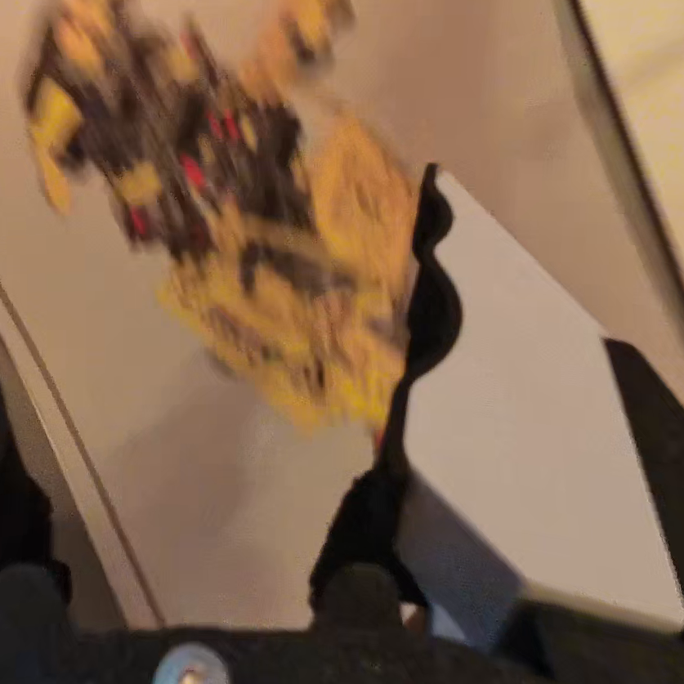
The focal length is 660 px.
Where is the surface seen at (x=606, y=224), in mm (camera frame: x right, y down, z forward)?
(80, -40, 227)

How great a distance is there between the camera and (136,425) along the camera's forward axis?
20.5 centimetres

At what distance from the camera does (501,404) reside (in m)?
0.09

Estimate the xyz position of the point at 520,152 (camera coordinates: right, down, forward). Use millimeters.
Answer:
(54, -62, 217)

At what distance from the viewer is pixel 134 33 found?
0.549ft

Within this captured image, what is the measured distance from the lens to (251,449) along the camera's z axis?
0.704 ft

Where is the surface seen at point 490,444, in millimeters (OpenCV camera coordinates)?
(15, 10, 81)

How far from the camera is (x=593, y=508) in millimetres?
77

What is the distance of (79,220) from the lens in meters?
0.19

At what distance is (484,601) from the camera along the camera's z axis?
73 millimetres

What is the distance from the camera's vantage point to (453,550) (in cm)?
7.4

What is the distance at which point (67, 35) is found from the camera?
0.534 feet
